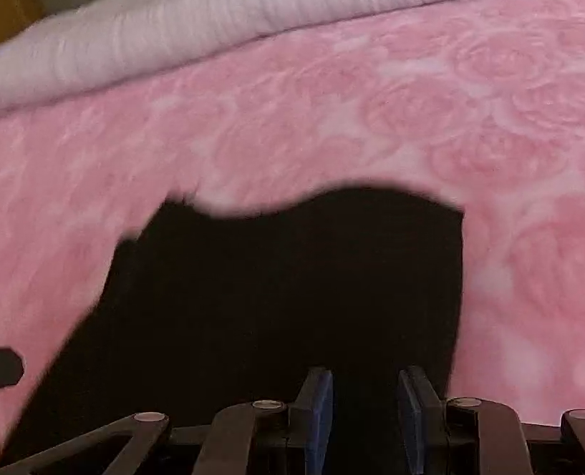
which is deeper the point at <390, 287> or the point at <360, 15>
The point at <360, 15>.
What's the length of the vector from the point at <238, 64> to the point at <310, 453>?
Around 72.6 cm.
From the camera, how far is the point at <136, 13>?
Around 83.8 cm.
